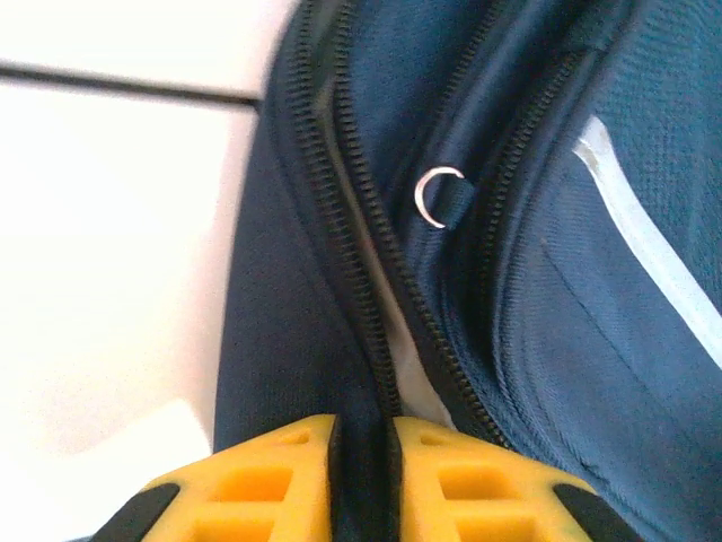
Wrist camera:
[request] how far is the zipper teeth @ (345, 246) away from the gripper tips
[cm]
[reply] 4.0 centimetres
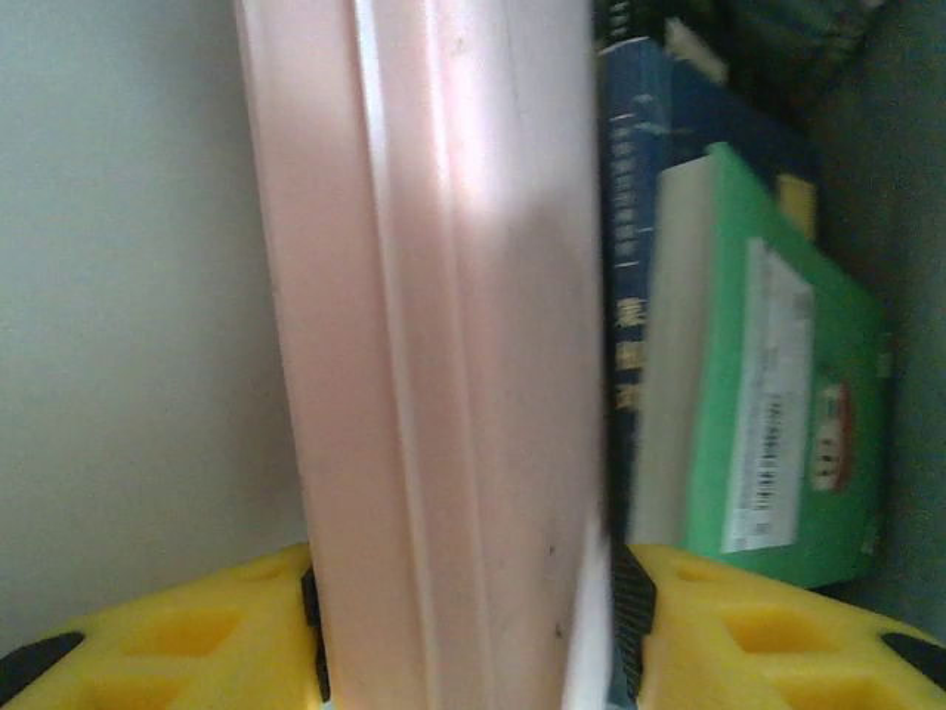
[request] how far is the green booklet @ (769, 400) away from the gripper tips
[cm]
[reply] 7.5 centimetres
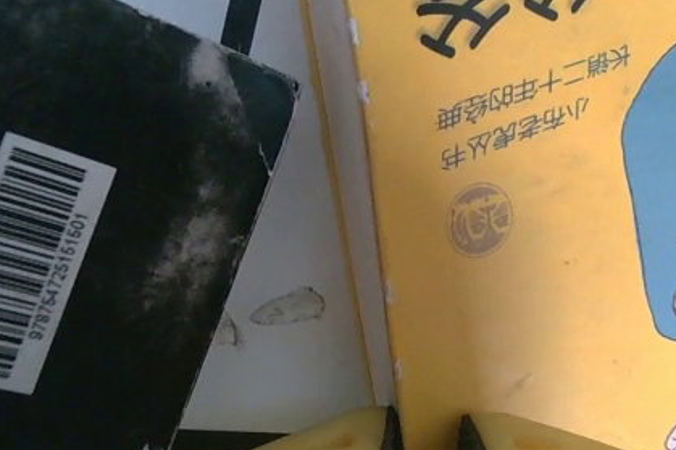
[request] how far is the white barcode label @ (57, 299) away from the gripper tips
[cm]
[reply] 5.5 centimetres
